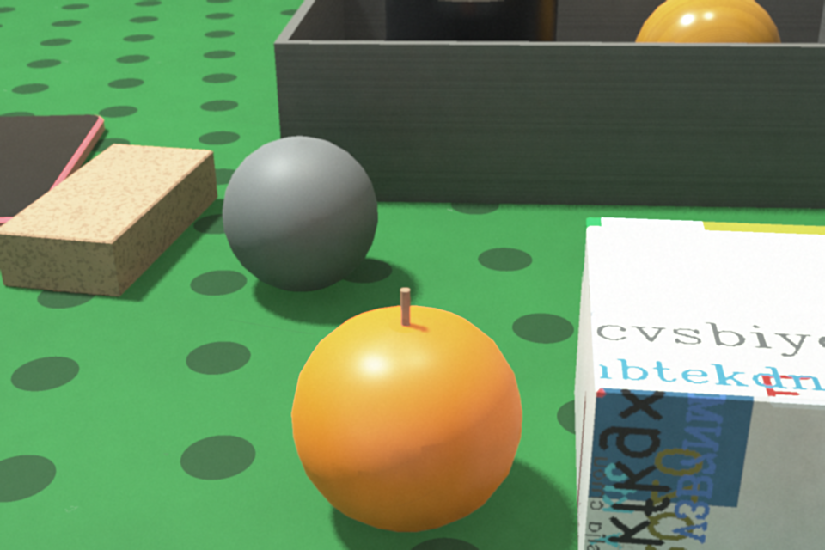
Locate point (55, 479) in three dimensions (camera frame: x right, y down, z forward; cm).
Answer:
(-10.5, 6.1, 31.4)

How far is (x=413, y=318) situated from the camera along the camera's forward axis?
0.920 ft

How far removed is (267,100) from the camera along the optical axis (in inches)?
25.37

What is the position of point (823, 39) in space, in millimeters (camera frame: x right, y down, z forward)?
(246, -140, 634)

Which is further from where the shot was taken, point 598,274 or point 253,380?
point 253,380

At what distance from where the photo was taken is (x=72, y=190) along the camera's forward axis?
0.45m

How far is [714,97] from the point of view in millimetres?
467

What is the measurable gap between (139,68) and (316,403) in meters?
0.50

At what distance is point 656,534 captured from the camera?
0.831 ft

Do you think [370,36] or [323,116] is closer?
[323,116]

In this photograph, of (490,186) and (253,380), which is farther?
(490,186)

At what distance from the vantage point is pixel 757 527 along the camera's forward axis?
249 mm

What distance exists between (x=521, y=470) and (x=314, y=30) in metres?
0.31

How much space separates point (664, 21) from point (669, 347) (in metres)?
0.33

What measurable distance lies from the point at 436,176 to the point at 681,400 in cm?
27.1

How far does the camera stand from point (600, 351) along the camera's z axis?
0.25 metres

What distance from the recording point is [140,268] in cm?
43.1
